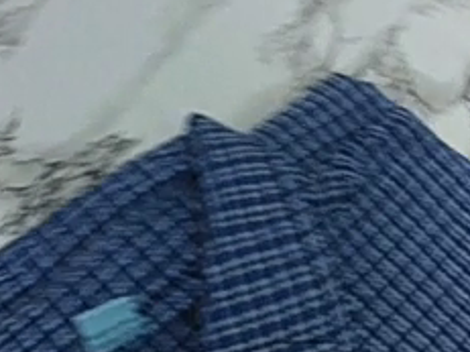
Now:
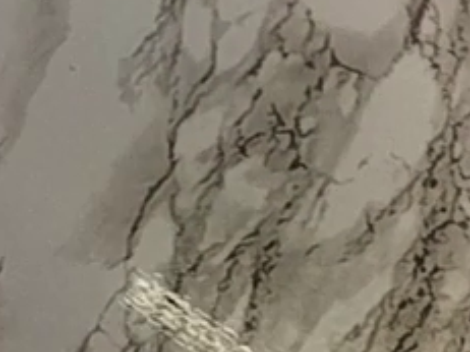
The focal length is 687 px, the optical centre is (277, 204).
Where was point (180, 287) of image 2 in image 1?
hidden
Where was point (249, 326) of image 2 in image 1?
hidden
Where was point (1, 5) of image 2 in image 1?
out of view
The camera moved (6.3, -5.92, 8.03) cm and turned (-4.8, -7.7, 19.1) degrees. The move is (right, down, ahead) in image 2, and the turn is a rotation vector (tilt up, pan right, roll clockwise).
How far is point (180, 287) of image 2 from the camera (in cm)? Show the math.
In image 1: hidden, so can't triangulate
Depth by eye ≈ 21.2 cm
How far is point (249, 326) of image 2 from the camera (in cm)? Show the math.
In image 1: hidden, so can't triangulate
Depth by eye ≈ 20.5 cm
